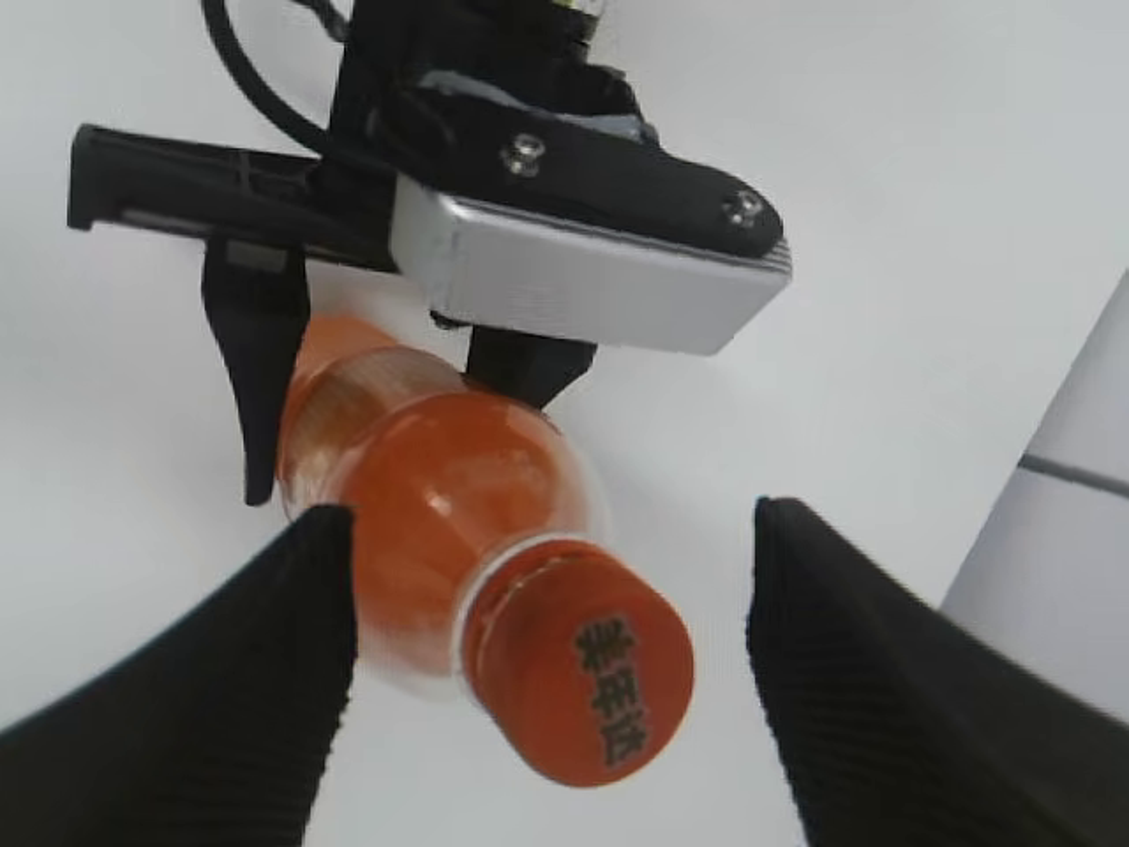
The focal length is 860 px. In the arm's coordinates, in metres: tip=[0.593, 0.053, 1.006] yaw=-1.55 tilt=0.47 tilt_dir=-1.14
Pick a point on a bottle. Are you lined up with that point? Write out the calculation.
Bottle: at (484, 586)
Spot straight below the gripper: (560, 572)
Offset right in the picture ≈ -0.008 m
Offset up in the picture ≈ -0.004 m
Picture right, in the arm's axes = (cos(yaw), sin(yaw)) = (cos(-1.55), sin(-1.55)) = (0.021, -1.000)
Picture up, in the arm's axes = (-sin(yaw), cos(yaw)) = (1.000, 0.021)
Move = offset right · picture right + offset up · picture up = -0.008 · (0.021, -1.000) + (-0.004) · (1.000, 0.021) = (-0.004, 0.008) m
Goal = tip + move = (0.593, 0.053) + (-0.004, 0.008) = (0.589, 0.061) m
Distance to move = √((-0.004)² + 0.008²) = 0.009 m
Lined up (within 0.02 m)? 0.009 < 0.02, so yes
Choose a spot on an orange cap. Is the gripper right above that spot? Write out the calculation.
Orange cap: at (577, 657)
Spot straight below the gripper: (560, 572)
Offset right in the picture ≈ -0.002 m
Offset up in the picture ≈ -0.007 m
Picture right, in the arm's axes = (cos(yaw), sin(yaw)) = (cos(-1.55), sin(-1.55)) = (0.021, -1.000)
Picture up, in the arm's axes = (-sin(yaw), cos(yaw)) = (1.000, 0.021)
Move = offset right · picture right + offset up · picture up = -0.002 · (0.021, -1.000) + (-0.007) · (1.000, 0.021) = (-0.007, 0.002) m
Goal = tip + move = (0.593, 0.053) + (-0.007, 0.002) = (0.586, 0.055) m
Distance to move = √((-0.007)² + 0.002²) = 0.007 m
Lined up (within 0.02 m)? 0.007 < 0.02, so yes
